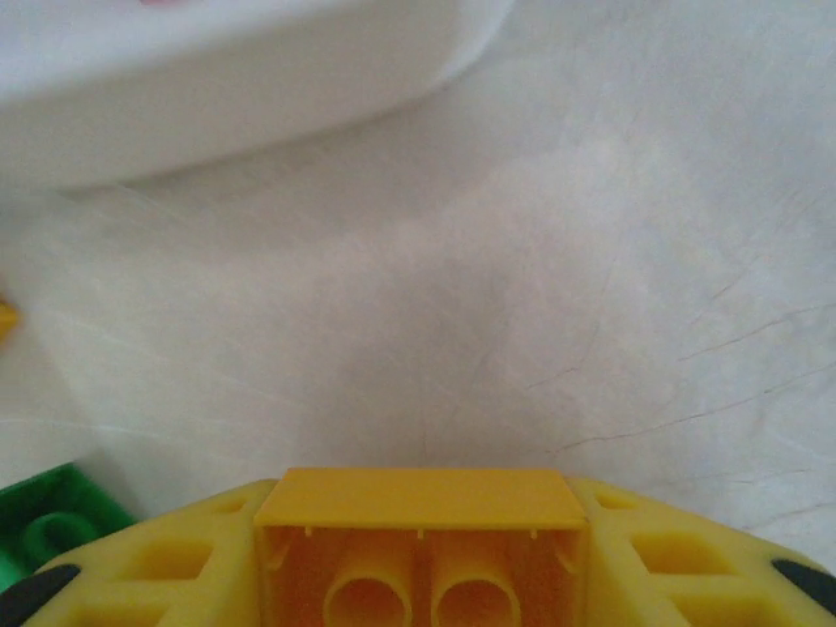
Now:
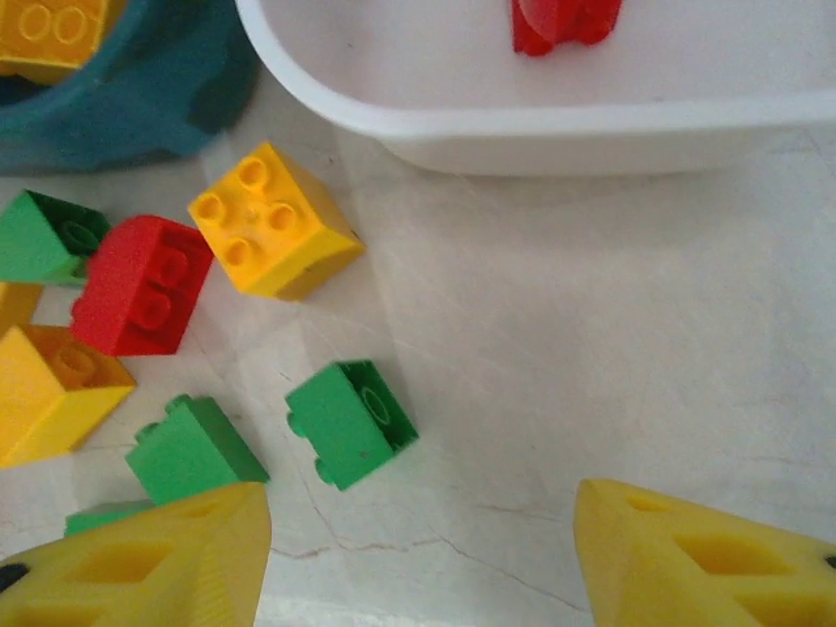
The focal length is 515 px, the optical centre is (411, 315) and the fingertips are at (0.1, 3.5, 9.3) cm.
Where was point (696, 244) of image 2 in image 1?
[436, 202]
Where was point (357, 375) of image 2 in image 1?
[35, 500]
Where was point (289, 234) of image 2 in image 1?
out of view
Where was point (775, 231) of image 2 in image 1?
[517, 163]
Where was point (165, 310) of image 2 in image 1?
out of view
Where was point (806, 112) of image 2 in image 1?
out of view
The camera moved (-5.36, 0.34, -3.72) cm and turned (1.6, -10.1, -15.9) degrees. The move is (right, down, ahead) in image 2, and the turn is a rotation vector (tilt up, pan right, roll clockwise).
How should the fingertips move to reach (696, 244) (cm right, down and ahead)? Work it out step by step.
Same point in image 1: (436, 202)
Lens distortion: small
With the camera's turn undone = (436, 202) rotated by (-1.6, 10.1, 15.9) degrees = (556, 238)
Parallax in x = 556 − 696 = -140 px
Pixels from centre = 556 − 411 = 145 px
Depth = (focal length × move right − pixels from centre × move ahead) / parallax = (515 × (-5.36) − 145 × (-3.72)) / (-140) = (-2760.4 − (-539.4)) / (-140) = -2221 / (-140) = 15.9 cm
Right of the camera = (x − centre x) × depth / focal length = (696 − 411) × 15.9 / 515 = 8.8 cm
Down from the camera = (y − centre y) × depth / focal length = (244 − 315) × 15.9 / 515 = -2.2 cm
Offset = (right, down, depth) − fingertips = (8.8, -2.2, 15.9) − (0.1, 3.5, 9.3) = (8.7, -5.7, 6.6) cm
If I closed now, would that point be between the fingertips? no
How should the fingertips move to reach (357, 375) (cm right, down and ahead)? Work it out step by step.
Same point in image 1: (35, 500)
Lens distortion: small
With the camera's turn undone = (35, 500) rotated by (-1.6, 10.1, 15.9) degrees = (124, 408)
Parallax in x = 124 − 357 = -233 px
Pixels from centre = 124 − 411 = -287 px
Depth = (focal length × move right − pixels from centre × move ahead) / parallax = (515 × (-5.36) − (-287) × (-3.72)) / (-233) = (-2760.4 − 1067.64) / (-233) = -3828.04 / (-233) = 16.4 cm
Right of the camera = (x − centre x) × depth / focal length = (357 − 411) × 16.4 / 515 = -1.7 cm
Down from the camera = (y − centre y) × depth / focal length = (375 − 315) × 16.4 / 515 = 1.9 cm
Offset = (right, down, depth) − fingertips = (-1.7, 1.9, 16.4) − (0.1, 3.5, 9.3) = (-1.8, -1.6, 7.1) cm
If I closed now, would that point be between the fingertips? no
